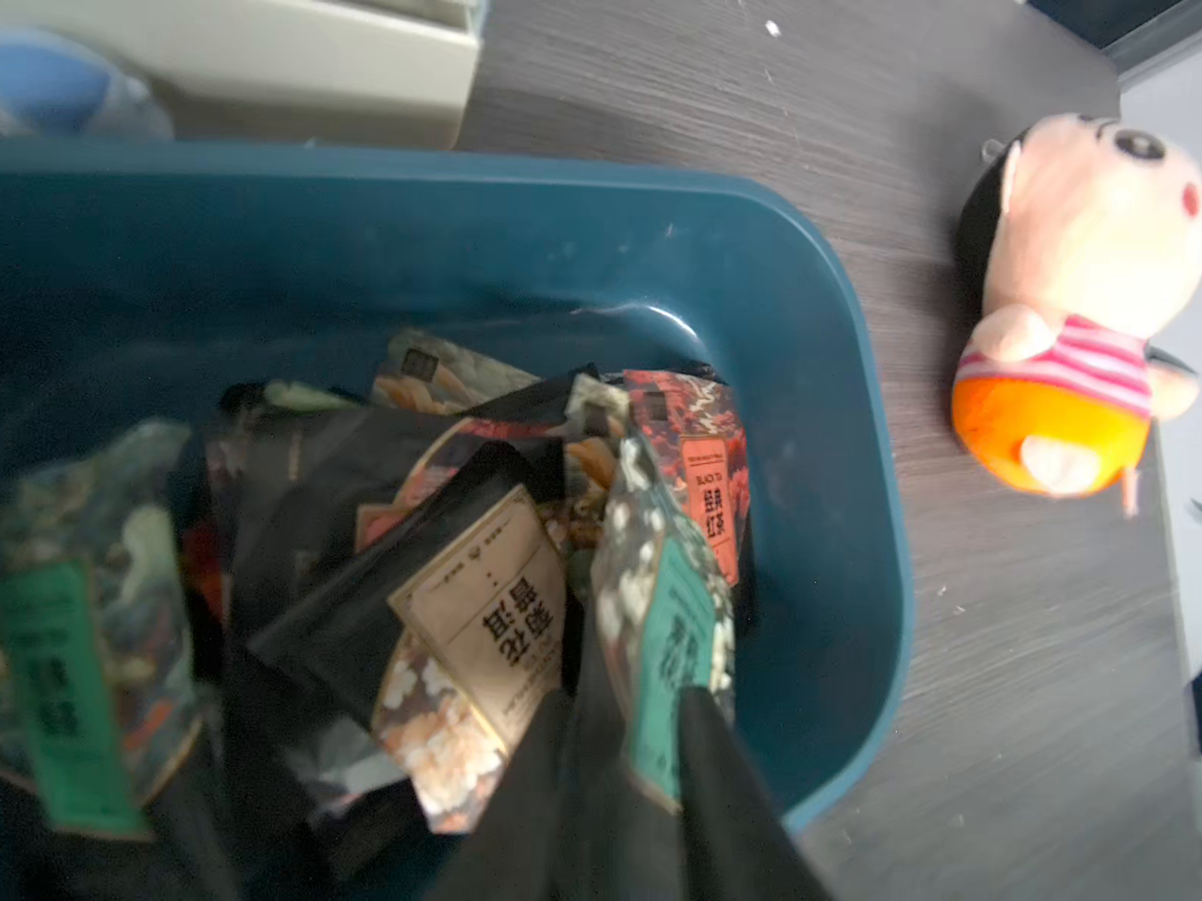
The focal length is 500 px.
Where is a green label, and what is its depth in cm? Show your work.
Position in the image: (40, 598)
Endpoints: (35, 569), (98, 833)
Size in the image = sqrt((98 - 35)^2 + (833 - 569)^2) = 271 px
Real size: about 4.5 cm
Distance = focal length * real size / size in the image = 500 * 4.5 / 271 = 8.3 cm
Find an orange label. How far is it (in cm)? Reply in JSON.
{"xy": [706, 452], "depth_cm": 15.9}
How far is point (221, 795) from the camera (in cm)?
8.8
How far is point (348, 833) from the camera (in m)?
0.116
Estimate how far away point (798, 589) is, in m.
0.190
